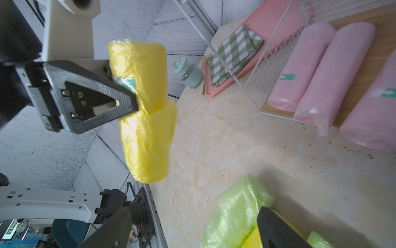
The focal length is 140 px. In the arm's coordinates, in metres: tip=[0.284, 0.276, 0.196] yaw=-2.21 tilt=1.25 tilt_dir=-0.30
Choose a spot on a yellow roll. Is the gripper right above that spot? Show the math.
Yellow roll: at (145, 133)
Going straight down, the gripper lands at: (287, 230)
Error right in the image: about -0.035 m
Error up in the image: about 0.062 m
Image right, in the arm's axes = (cos(yaw), sin(yaw)) = (cos(-2.21), sin(-2.21)) = (-0.597, -0.803)
Image up, in the arm's axes = (-sin(yaw), cos(yaw)) = (0.803, -0.597)
Move = error right * image right + error up * image up = -0.035 * (-0.597, -0.803) + 0.062 * (0.803, -0.597) = (0.071, -0.009) m
New position = tip + move = (0.284, 0.276) + (0.071, -0.009) = (0.355, 0.267) m
Distance to move = sqrt(0.071^2 + (-0.009)^2) = 0.072 m
Lined up (within 0.02 m)? 0.072 >= 0.02, so no
